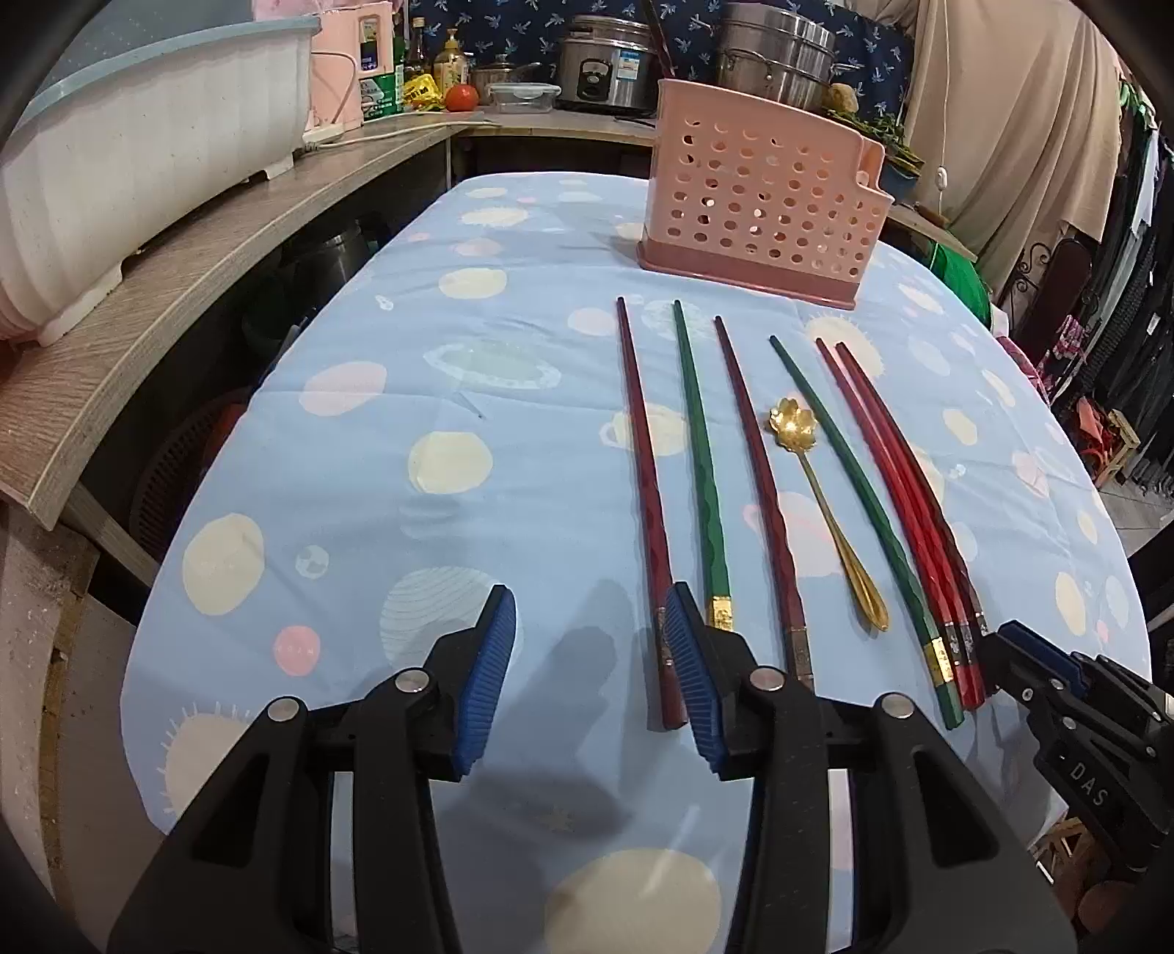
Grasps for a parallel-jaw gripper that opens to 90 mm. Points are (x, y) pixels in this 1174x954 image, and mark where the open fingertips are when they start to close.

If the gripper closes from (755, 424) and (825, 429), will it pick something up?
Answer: Yes

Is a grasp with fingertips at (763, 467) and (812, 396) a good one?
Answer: No

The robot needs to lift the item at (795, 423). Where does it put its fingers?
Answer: [[732, 414], [843, 439]]

